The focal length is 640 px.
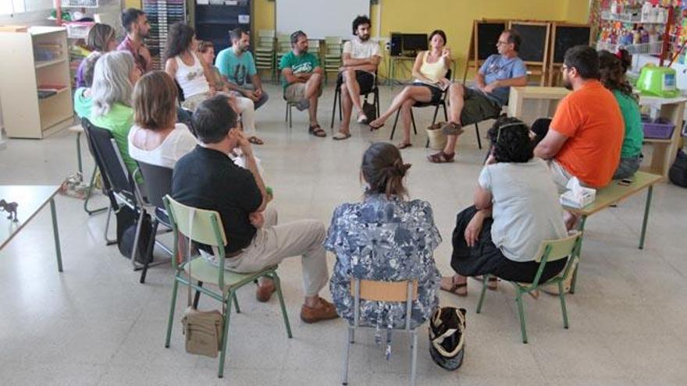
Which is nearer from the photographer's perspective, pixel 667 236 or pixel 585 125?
pixel 585 125

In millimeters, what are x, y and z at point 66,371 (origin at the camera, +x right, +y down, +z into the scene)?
(-1065, 688, 2482)

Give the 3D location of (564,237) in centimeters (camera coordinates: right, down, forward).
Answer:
(92, 18, 268)

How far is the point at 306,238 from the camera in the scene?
8.88 feet

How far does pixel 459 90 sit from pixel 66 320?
3.89m

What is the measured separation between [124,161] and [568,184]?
224 cm

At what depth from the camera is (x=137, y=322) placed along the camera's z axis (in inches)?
112

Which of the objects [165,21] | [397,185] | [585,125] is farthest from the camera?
[165,21]

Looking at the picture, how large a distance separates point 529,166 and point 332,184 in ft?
7.54

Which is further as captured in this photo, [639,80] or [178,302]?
[639,80]

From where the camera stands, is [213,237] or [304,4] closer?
[213,237]

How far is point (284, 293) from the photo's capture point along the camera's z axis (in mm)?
3143

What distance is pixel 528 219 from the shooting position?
2.62 metres

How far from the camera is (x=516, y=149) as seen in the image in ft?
8.52

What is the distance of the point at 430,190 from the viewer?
4715mm

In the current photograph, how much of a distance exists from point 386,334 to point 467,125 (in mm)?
3813

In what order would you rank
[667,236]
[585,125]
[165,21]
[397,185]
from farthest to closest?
[165,21] > [667,236] > [585,125] > [397,185]

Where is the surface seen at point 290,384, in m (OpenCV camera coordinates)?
(-0.20, 0.73, 2.45)

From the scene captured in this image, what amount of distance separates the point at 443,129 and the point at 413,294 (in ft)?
11.1

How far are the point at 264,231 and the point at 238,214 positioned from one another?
0.20m

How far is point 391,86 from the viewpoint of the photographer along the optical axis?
9.10 metres

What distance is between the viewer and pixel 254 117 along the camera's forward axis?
688 centimetres

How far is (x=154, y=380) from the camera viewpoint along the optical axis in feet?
8.00
